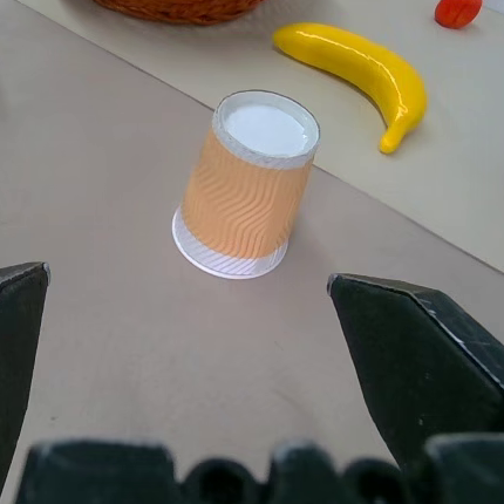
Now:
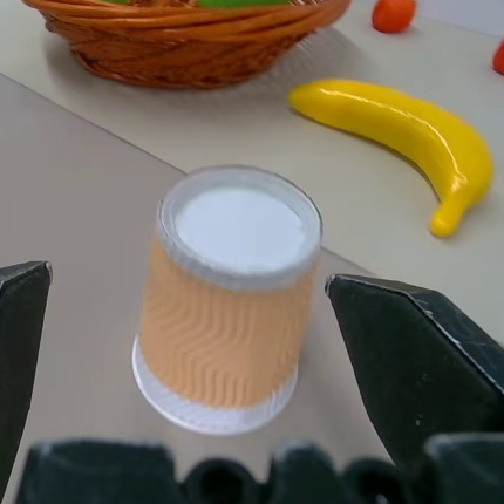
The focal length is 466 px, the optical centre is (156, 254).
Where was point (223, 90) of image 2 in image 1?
[216, 27]
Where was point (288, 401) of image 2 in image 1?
[283, 258]
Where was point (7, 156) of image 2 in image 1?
[42, 78]
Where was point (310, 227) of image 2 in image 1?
[311, 133]
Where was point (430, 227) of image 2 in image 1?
[379, 146]
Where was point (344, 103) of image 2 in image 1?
[318, 44]
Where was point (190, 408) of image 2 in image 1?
[220, 260]
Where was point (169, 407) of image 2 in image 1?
[204, 261]
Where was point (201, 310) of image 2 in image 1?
[241, 184]
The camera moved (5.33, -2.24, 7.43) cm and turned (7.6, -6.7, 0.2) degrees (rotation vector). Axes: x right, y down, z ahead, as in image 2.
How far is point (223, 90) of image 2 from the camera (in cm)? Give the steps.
In image 1: (216, 27)
Lens distortion: small
Without the rotation = (216, 27) rotated by (-7.6, 6.7, -0.2) degrees = (267, 95)
Disparity in x = 267 - 223 = 44 px
Pixels from centre = 267 - 156 = 111 px
Depth = (focal length × move right - pixels from centre × move ahead) / disparity = (466 × 5.33 - 111 × 7.43) / 44 = (2483.78 - 824.73) / 44 = 1659.05 / 44 = 37.7 cm
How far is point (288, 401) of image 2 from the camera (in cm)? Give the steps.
In image 1: (283, 258)
Lens distortion: small
Without the rotation = (283, 258) rotated by (-7.6, 6.7, -0.2) degrees = (346, 321)
Disparity in y = 321 - 401 = -80 px
Pixels from centre = 321 - 254 = 67 px
Depth = (focal length × move down - pixels from centre × move ahead) / disparity = (466 × (-2.24) - 67 × 7.43) / (-80) = (-1043.84 - 497.81) / (-80) = -1541.65 / (-80) = 19.3 cm
